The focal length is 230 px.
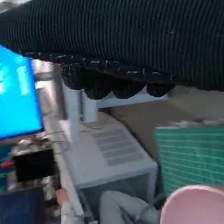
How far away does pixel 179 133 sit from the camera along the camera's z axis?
419mm

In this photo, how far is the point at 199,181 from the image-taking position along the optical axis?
14.77 inches

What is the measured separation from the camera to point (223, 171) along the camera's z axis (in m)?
0.330

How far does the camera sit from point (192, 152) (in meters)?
0.389

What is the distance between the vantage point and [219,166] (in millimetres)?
336
